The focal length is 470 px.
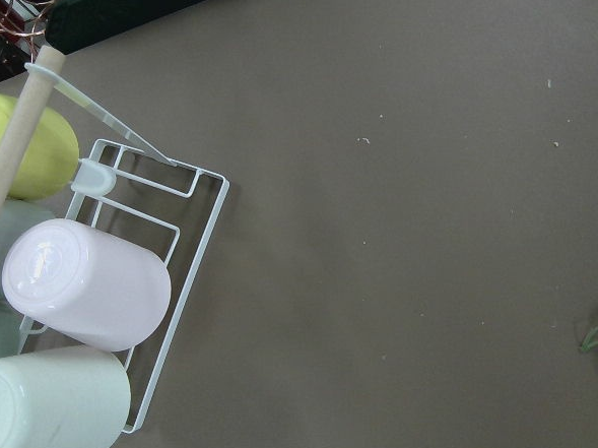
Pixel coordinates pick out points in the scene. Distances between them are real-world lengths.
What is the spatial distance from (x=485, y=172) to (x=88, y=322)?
32.4 cm

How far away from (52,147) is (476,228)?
331 mm

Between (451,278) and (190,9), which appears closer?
(451,278)

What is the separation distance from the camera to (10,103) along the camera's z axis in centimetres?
29.3

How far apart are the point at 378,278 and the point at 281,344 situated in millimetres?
98

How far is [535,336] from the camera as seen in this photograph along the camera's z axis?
36.9 centimetres

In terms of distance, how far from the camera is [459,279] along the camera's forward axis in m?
0.386

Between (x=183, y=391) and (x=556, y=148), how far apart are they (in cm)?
37.6

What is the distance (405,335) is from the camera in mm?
383

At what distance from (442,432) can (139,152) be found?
35.4 cm

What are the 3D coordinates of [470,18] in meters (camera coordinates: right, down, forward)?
(0.156, -0.187, 0.430)

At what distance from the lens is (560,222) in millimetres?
384

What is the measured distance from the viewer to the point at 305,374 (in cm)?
38.7

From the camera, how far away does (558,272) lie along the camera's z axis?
37.7cm

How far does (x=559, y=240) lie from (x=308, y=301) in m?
0.212

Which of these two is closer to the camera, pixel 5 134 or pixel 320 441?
pixel 5 134

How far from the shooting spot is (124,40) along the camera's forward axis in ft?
1.552

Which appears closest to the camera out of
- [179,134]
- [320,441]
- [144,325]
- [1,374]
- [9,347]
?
[1,374]

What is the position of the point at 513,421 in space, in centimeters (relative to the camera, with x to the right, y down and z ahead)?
(16.5, 15.2, 36.0)

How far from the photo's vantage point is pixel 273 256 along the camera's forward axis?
0.410m

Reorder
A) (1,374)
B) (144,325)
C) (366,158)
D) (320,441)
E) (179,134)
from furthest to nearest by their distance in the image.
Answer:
1. (179,134)
2. (366,158)
3. (320,441)
4. (144,325)
5. (1,374)

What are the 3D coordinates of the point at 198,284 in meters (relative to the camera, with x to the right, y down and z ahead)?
(-0.088, 0.053, 0.414)

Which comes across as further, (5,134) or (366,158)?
(366,158)
